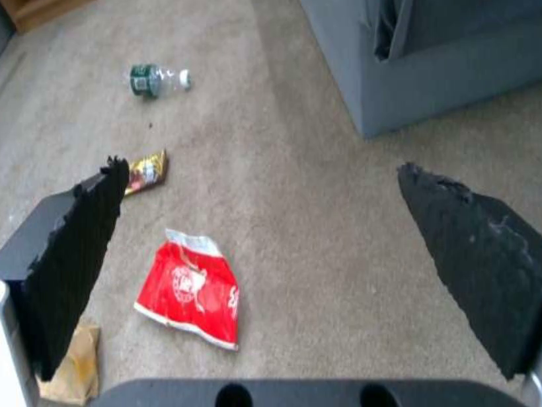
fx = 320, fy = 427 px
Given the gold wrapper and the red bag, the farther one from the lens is the gold wrapper.
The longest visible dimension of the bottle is 15 cm.
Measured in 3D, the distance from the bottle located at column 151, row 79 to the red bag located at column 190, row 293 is 48 cm.
